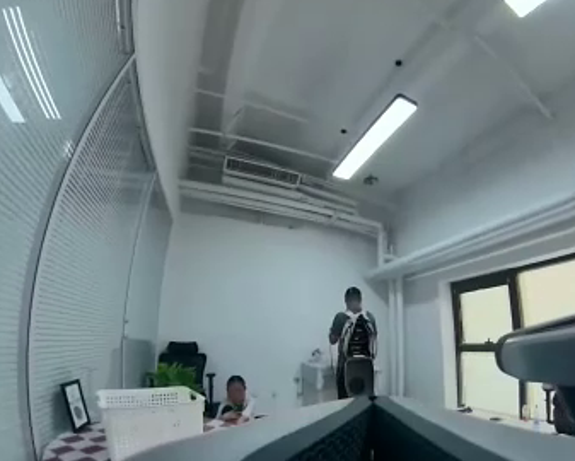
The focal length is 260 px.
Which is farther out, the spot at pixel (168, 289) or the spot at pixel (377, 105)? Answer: The spot at pixel (168, 289).
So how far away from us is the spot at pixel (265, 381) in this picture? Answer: 3.01m.
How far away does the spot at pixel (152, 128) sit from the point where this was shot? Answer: 1.90m.
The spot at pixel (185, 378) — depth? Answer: 1.18m.
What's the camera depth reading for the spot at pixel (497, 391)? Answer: 1.92m.
